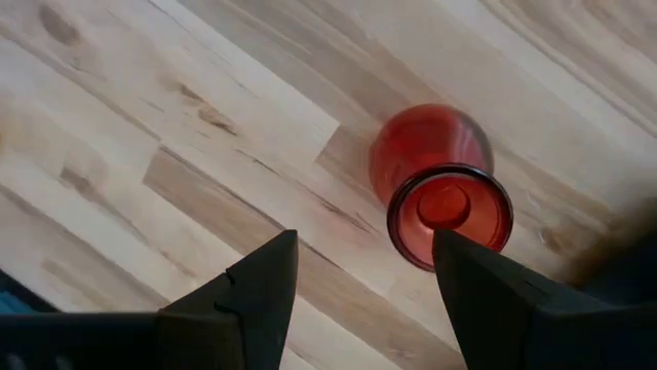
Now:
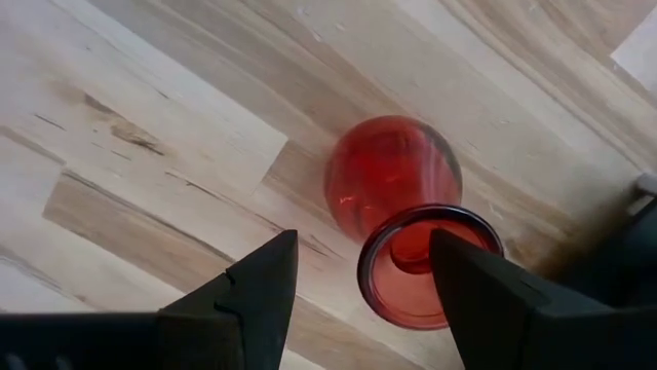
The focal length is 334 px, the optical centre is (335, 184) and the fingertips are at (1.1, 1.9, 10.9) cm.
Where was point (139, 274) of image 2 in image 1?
[208, 237]
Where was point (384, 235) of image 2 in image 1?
[406, 192]
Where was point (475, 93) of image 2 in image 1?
[513, 85]
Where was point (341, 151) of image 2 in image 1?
[384, 134]
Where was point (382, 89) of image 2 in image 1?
[426, 83]
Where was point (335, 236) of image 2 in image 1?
[375, 214]
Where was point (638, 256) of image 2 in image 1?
out of view
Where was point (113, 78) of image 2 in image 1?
[202, 71]
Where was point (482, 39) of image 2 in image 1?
[521, 35]
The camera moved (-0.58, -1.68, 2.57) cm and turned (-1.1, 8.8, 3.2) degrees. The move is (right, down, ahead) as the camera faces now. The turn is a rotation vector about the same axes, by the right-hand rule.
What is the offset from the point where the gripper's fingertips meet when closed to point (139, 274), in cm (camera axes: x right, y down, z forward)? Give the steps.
In image 1: (208, 237)
Lens distortion: small
With the camera's turn undone = (208, 237) rotated by (1.1, -8.8, -3.2) degrees = (149, 243)
Shift in y = 243 − 274 = -31 px
Pixels from centre = 243 − 184 = 59 px
Depth = (focal length × move down − pixels from centre × move ahead) / shift = (334 × (-1.68) − 59 × 2.57) / (-31) = (-561.12 − 151.63) / (-31) = -712.75 / (-31) = 23.0 cm
Right of the camera ≈ -13.7 cm
Down from the camera ≈ 6.3 cm
Offset = (right, down, depth) − fingertips = (-13.7, 6.3, 23.0) − (1.1, 1.9, 10.9) = (-14.8, 4.4, 12.1) cm
Would closing now pinch that exact spot? no
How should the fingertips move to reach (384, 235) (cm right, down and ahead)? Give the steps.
In image 1: (406, 192)
Lens distortion: small
With the camera's turn undone = (406, 192) rotated by (1.1, -8.8, -3.2) degrees = (354, 183)
Shift in y = 183 − 235 = -52 px
Pixels from centre = 183 − 184 = -1 px
Depth = (focal length × move down − pixels from centre × move ahead) / shift = (334 × (-1.68) − (-1) × 2.57) / (-52) = (-561.12 − (-2.57)) / (-52) = -558.55 / (-52) = 10.7 cm
Right of the camera = (x − centre x) × depth / focal length = (384 − 335) × 10.7 / 334 = 1.6 cm
Down from the camera = (y − centre y) × depth / focal length = (235 − 184) × 10.7 / 334 = 1.6 cm
Offset = (right, down, depth) − fingertips = (1.6, 1.6, 10.7) − (1.1, 1.9, 10.9) = (0.5, -0.3, -0.2) cm
Would closing now pinch that exact spot? yes
